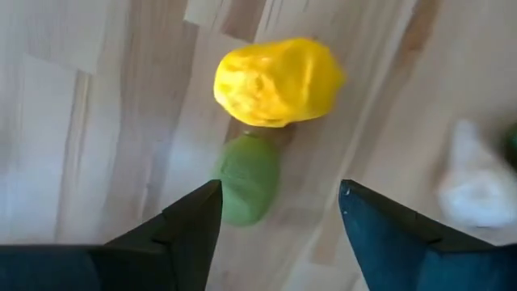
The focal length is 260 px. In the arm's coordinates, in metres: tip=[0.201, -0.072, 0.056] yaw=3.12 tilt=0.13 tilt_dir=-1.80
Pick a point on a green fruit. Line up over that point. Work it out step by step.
Green fruit: at (247, 188)
Going straight down, the gripper lands at: (274, 159)
Gap right in the image ≈ -0.017 m
Gap up in the image ≈ -0.011 m
Image right, in the arm's axes = (cos(yaw), sin(yaw)) = (cos(3.12), sin(3.12)) = (-1.000, 0.022)
Image up, in the arm's axes = (-sin(yaw), cos(yaw)) = (-0.022, -1.000)
Move = gap right · image right + gap up · image up = -0.017 · (-1.000, 0.022) + (-0.011) · (-0.022, -1.000) = (0.017, 0.011) m
New position = tip + move = (0.201, -0.072) + (0.017, 0.011) = (0.218, -0.061) m
Length of the move = √(0.017² + 0.011²) = 0.02025 m
Lined up already (within 0.02 m)? 0.02025 ≥ 0.02, so no
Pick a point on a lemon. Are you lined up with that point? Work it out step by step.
Lemon: at (277, 82)
Going straight down, the gripper lands at: (274, 159)
Gap right in the image ≈ -0.002 m
Gap up in the image ≈ 0.045 m
Image right, in the arm's axes = (cos(yaw), sin(yaw)) = (cos(3.12), sin(3.12)) = (-1.000, 0.022)
Image up, in the arm's axes = (-sin(yaw), cos(yaw)) = (-0.022, -1.000)
Move = gap right · image right + gap up · image up = -0.002 · (-1.000, 0.022) + 0.045 · (-0.022, -1.000) = (0.001, -0.045) m
New position = tip + move = (0.201, -0.072) + (0.001, -0.045) = (0.202, -0.117) m
Length of the move = √(0.001² + (-0.045)²) = 0.045 m
Lined up (within 0.02 m)? 0.045 ≥ 0.02, so no
